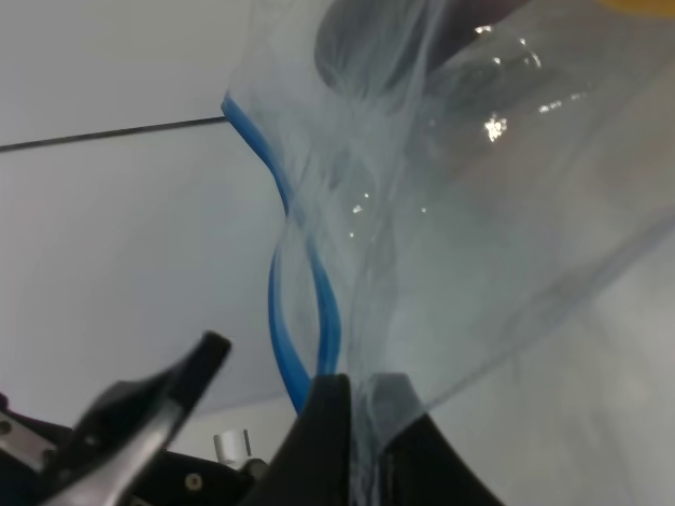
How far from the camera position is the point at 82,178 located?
1.858 feet

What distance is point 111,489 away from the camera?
0.107 metres

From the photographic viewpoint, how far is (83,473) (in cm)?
9.7

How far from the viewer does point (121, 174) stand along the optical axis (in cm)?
57.2

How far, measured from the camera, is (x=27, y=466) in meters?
0.089

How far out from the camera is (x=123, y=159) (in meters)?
0.572
